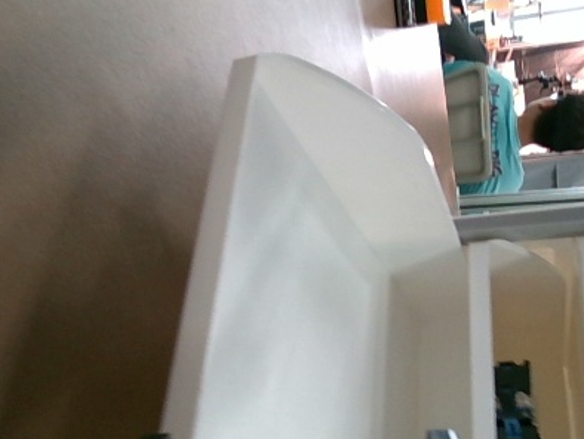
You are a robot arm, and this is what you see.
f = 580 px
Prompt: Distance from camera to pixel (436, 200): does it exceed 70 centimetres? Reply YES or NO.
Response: NO

